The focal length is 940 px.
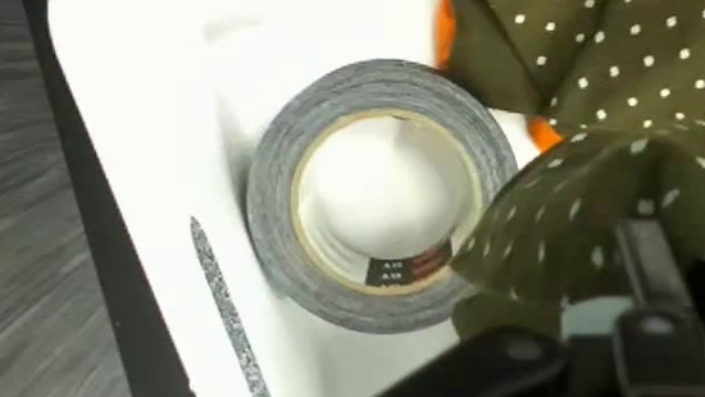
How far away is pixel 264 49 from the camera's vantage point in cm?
46.3

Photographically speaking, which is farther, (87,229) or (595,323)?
(87,229)

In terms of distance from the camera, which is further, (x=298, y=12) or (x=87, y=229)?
(x=87, y=229)

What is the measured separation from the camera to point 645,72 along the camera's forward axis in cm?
38.5

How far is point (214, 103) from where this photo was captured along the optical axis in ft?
1.45

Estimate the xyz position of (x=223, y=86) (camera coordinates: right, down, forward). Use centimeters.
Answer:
(-5.9, -5.3, 45.6)

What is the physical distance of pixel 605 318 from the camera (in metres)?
0.13

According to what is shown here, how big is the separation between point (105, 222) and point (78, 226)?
6.6 centimetres

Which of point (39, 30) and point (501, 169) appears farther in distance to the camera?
point (39, 30)

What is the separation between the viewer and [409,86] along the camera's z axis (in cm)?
40.9

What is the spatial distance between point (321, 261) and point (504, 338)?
30.5 centimetres

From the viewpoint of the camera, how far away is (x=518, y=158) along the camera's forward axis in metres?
0.44

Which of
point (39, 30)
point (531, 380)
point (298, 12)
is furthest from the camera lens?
point (39, 30)

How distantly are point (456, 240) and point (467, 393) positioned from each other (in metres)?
0.33

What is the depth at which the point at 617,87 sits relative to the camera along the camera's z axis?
39.3 cm

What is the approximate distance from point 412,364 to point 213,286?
0.14 m

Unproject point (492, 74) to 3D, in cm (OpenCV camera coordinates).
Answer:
(6.4, -5.6, 42.0)

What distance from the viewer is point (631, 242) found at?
152 mm

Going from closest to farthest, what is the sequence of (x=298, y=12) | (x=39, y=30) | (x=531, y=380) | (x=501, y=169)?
(x=531, y=380), (x=501, y=169), (x=298, y=12), (x=39, y=30)

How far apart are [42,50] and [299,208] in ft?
1.79

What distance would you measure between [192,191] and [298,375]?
10.5 centimetres

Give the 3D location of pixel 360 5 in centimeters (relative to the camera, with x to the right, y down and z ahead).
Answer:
(0.5, -9.3, 45.3)

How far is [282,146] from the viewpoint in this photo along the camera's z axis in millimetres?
417
